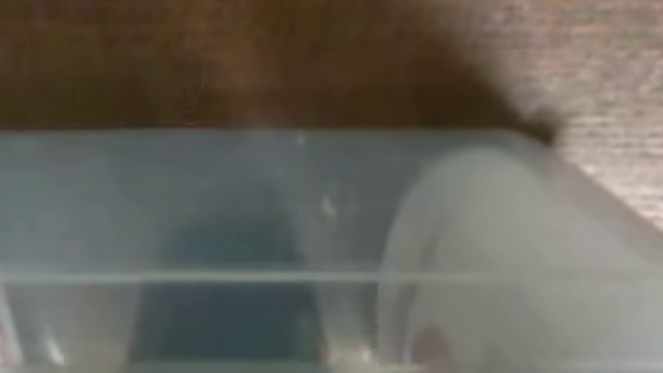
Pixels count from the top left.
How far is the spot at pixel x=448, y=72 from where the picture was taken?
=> 15.3 cm.
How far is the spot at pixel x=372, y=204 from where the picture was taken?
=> 15.8 cm.
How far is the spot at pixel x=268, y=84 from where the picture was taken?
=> 14.9 cm.
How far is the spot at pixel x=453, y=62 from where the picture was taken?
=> 15.2 cm.
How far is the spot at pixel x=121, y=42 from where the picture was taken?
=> 14.3 cm.
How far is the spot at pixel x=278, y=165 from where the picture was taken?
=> 15.4 cm.
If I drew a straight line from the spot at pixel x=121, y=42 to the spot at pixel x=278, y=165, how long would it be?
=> 3.8 cm.
